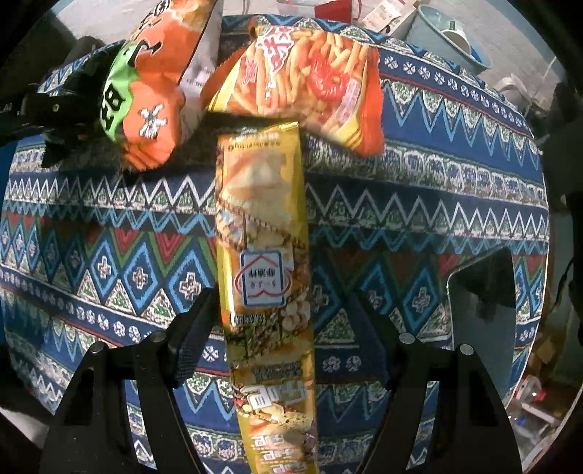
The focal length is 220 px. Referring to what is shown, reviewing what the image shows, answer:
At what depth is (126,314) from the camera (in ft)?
0.335

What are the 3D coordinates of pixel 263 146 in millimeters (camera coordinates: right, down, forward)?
(-8, -39, 93)

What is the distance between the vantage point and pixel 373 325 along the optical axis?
8.1 centimetres

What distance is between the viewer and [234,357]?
8.5cm

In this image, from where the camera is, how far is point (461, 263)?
0.329 ft

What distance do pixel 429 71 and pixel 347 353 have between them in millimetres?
202

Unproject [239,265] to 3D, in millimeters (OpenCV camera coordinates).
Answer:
(-17, 12, 88)

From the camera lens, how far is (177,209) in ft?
0.348

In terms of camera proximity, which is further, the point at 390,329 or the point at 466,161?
the point at 466,161

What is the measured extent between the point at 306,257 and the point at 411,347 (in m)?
0.055

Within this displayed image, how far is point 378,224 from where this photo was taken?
10.3cm

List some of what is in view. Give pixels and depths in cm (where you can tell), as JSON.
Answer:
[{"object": "dark flat panel", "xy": [480, 313]}, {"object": "long yellow packet", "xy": [265, 255], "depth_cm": 8.9}]

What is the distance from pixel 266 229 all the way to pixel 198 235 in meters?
0.038

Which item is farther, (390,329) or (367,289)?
(367,289)

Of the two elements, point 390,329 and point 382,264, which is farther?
point 382,264

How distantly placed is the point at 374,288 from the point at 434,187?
0.067m

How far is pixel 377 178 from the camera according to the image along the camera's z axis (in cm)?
10.5

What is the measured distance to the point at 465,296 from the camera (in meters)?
0.096
